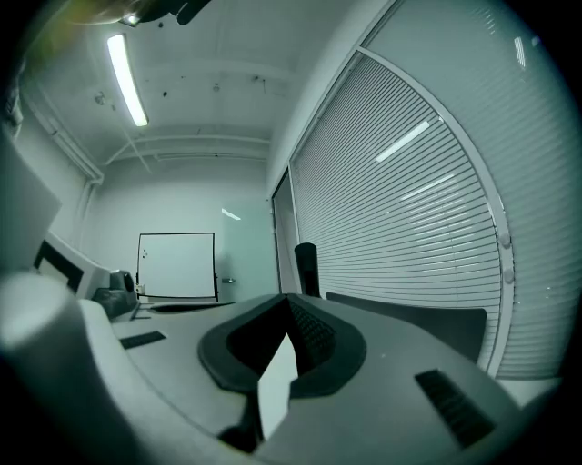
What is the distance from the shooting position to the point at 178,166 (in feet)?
6.449

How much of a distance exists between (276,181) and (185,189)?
1.608m

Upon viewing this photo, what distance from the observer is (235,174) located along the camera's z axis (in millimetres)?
2252

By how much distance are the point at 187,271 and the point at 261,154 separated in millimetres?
2267

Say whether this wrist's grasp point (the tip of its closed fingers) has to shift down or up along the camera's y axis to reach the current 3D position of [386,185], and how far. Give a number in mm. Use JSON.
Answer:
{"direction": "up", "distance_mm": 240}

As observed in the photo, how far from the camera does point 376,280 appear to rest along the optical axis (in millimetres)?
533

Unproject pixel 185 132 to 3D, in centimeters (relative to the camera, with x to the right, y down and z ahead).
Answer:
(-180.3, -167.0, 167.1)

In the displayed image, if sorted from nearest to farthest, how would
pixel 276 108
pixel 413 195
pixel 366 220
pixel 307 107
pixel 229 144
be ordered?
1. pixel 413 195
2. pixel 366 220
3. pixel 307 107
4. pixel 276 108
5. pixel 229 144

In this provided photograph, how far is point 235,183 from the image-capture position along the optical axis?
86.88 inches

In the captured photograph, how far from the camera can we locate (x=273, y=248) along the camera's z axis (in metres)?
2.080

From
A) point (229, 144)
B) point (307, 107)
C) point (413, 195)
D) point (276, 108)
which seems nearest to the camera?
point (413, 195)

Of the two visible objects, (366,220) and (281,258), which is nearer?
(366,220)

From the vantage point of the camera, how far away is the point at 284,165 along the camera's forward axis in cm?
153.2

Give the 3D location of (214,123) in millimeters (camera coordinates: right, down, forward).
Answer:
(-1262, -1741, 1725)

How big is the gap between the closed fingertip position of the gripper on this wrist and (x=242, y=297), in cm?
207.6

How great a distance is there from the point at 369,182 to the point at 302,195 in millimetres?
685

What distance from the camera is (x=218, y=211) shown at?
2025mm

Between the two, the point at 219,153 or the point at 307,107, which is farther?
the point at 219,153

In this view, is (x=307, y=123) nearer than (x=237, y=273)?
Yes

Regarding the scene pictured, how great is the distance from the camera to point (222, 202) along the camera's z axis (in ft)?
6.786

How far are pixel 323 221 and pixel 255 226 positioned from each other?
55.67 inches

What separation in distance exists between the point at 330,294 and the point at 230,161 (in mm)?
2658

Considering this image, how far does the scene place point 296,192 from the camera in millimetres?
1308

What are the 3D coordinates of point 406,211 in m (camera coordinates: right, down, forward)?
(0.423, -0.072, 0.420)

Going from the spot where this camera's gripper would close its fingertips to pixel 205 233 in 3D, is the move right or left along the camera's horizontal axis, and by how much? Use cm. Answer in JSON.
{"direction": "left", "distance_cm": 111.4}

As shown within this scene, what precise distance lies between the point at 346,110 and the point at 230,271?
2.176 metres

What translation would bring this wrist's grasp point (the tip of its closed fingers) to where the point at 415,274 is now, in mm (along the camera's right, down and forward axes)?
(448, 105, 275)
